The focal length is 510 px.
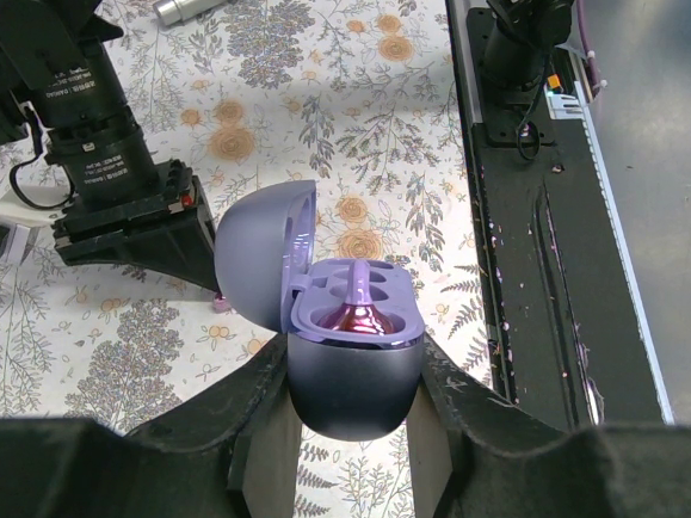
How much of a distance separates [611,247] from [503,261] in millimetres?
106

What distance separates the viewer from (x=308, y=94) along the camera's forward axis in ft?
1.814

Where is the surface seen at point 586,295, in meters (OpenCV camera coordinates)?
(0.216, 0.033, 0.450)

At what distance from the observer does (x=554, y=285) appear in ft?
1.493

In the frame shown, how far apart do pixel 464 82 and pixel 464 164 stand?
4.78 inches

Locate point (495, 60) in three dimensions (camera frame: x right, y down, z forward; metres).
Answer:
(0.155, -0.204, 0.525)

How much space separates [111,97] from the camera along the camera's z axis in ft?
1.127

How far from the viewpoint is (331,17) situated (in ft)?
1.996

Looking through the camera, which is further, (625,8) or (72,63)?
(625,8)

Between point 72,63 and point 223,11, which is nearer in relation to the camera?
point 72,63

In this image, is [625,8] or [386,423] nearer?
[386,423]

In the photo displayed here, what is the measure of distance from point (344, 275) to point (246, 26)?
1.871 ft

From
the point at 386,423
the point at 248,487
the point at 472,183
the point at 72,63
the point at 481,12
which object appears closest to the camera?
the point at 248,487

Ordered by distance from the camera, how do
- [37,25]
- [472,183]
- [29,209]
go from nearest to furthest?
[37,25] < [29,209] < [472,183]

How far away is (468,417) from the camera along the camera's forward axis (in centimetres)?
8.1

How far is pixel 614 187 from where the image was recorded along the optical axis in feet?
1.653

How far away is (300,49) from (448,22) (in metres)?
0.185

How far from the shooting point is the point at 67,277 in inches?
17.80

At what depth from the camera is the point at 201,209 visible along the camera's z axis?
40.2 centimetres

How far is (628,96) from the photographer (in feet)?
1.837

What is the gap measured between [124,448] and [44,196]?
1.335 feet

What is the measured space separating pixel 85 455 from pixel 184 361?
0.407 meters

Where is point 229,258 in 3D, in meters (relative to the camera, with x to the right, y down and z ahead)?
(-0.021, 0.000, 0.096)
